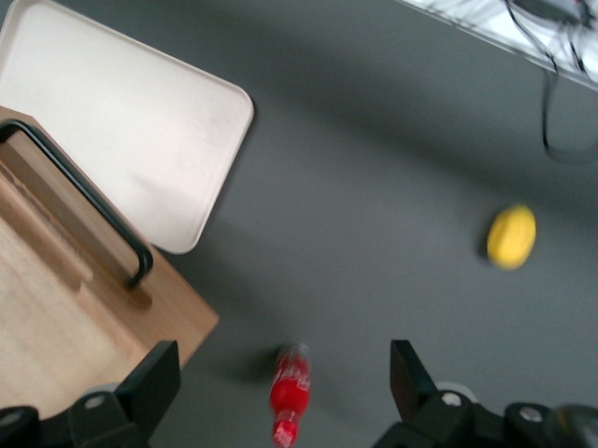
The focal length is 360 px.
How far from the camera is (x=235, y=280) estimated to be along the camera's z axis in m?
0.570

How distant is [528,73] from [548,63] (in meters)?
0.033

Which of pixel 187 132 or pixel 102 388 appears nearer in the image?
pixel 102 388

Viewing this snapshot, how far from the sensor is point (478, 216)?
0.558m

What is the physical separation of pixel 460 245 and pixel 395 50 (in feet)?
1.027

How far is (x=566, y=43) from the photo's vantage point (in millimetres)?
532

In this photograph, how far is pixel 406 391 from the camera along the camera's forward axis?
0.115 meters

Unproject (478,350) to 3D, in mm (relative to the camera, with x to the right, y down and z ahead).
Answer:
(283, 203, 576)

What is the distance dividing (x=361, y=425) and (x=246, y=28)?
2.142 feet

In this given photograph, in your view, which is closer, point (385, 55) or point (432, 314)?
point (385, 55)

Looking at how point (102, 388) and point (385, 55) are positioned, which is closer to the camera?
point (102, 388)

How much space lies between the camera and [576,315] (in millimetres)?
570

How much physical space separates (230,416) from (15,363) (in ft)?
1.481

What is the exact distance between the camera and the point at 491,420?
0.095 m

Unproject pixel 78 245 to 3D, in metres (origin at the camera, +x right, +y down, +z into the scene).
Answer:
(-0.143, 0.014, 0.228)

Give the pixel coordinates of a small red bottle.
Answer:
(288, 402)

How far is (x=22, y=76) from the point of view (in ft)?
1.782

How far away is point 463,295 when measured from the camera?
56.9 centimetres
